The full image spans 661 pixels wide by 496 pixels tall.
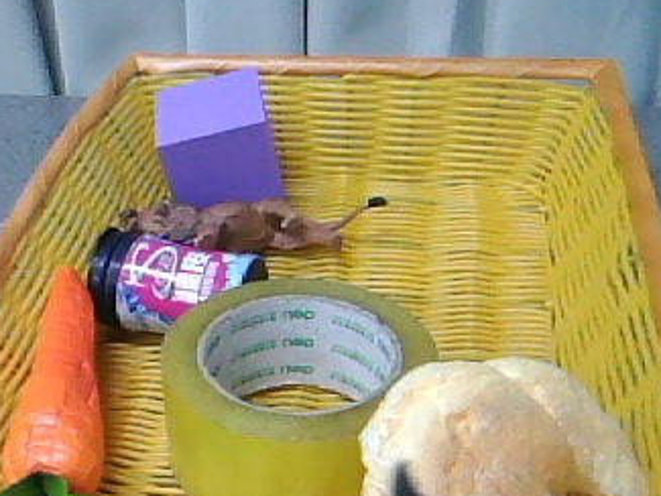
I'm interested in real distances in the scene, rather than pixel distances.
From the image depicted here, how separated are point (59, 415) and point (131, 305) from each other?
3.96 inches

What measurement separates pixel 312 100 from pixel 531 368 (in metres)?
0.30

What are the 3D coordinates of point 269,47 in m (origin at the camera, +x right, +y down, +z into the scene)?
(-0.044, -0.143, 0.727)

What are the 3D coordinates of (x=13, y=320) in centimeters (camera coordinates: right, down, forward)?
(-14.4, 3.3, 44.3)

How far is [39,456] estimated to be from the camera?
362 millimetres

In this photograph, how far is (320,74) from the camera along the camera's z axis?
23.62 inches

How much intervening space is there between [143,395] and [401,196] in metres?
0.22

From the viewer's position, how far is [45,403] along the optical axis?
14.97 inches

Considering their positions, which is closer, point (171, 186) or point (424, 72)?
point (171, 186)

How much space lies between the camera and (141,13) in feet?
2.41

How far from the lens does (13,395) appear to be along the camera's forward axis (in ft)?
1.37

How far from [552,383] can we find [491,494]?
4.4 cm

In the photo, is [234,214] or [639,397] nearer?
[639,397]

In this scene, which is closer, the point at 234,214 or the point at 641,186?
the point at 641,186

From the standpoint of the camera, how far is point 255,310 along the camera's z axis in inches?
17.12

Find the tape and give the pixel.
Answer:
[295, 403]

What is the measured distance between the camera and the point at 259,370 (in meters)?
0.45

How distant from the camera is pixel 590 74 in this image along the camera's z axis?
0.59 meters
